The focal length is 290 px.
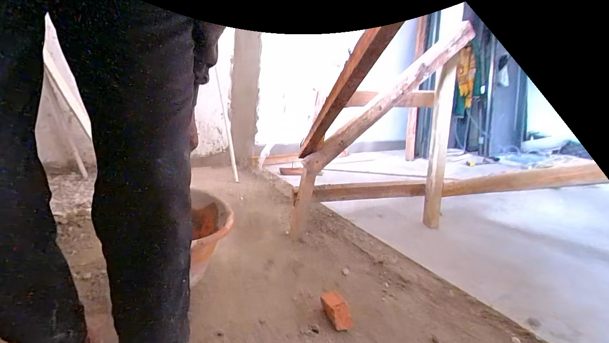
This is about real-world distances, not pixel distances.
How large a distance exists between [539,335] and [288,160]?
134.5 centimetres

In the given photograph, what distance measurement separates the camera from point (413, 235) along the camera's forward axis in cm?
125.8

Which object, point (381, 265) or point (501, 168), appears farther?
point (501, 168)

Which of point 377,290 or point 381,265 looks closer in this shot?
point 377,290

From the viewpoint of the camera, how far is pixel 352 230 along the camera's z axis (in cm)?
112.6

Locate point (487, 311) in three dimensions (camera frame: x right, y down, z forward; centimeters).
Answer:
(50.2, 38.4, 79.3)

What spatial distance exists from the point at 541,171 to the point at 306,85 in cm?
199.8

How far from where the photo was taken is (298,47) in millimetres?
2543

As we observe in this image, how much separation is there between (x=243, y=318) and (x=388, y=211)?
855 millimetres

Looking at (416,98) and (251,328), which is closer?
(251,328)

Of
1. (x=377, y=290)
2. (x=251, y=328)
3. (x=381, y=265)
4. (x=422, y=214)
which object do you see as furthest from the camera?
(x=422, y=214)

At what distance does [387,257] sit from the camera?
3.239 ft

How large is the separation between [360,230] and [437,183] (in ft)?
1.174

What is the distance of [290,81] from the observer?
256.0 cm

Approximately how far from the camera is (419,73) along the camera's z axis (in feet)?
2.864

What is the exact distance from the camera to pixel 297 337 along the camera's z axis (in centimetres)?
67.3

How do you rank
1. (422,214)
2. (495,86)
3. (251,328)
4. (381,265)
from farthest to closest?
(495,86), (422,214), (381,265), (251,328)

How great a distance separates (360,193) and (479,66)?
195.3 cm

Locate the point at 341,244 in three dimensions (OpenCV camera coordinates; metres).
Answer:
(0.136, 0.269, 1.064)

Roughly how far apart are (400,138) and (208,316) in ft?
6.128

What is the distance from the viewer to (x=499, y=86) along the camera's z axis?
7.602 ft

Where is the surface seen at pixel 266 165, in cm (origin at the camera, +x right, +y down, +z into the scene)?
(-23.1, -3.6, 174.2)

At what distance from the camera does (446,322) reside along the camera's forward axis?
78.2cm
